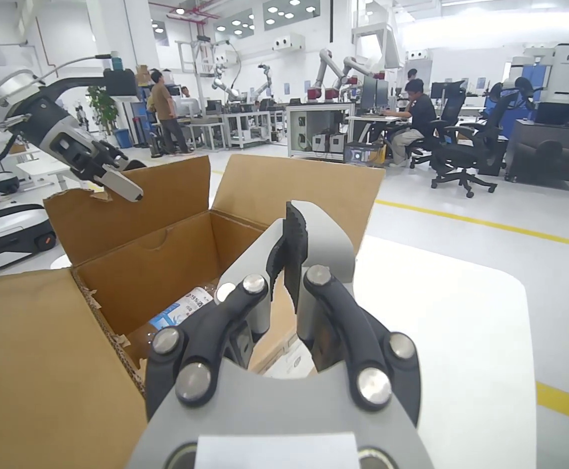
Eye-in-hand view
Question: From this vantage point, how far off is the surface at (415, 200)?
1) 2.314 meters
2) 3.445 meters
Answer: 1

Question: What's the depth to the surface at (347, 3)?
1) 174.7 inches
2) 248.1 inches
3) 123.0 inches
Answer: 1

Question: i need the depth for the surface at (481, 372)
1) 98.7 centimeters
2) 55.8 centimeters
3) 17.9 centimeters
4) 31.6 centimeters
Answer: 4

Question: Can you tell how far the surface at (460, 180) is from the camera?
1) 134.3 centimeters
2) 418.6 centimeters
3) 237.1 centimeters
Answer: 3

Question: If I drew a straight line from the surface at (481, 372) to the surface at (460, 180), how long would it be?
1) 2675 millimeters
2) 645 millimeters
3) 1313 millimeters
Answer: 1

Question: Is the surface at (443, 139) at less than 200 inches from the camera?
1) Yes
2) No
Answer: 1

